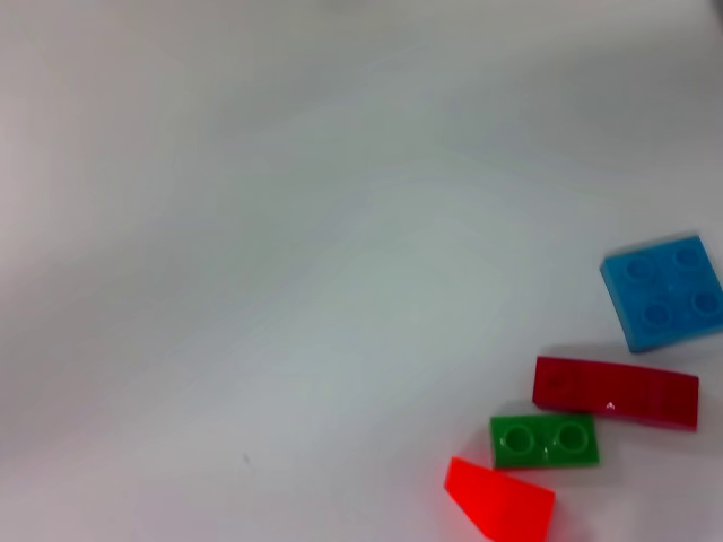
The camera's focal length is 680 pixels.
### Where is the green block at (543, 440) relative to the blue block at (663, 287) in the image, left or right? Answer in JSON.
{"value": "left"}

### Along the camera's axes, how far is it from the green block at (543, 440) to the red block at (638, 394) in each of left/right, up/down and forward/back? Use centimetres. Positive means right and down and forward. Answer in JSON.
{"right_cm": 2.9, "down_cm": -1.5, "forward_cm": -0.1}

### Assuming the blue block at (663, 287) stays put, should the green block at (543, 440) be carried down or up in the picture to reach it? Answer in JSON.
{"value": "up"}

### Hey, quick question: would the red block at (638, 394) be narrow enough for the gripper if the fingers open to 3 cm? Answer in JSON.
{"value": true}

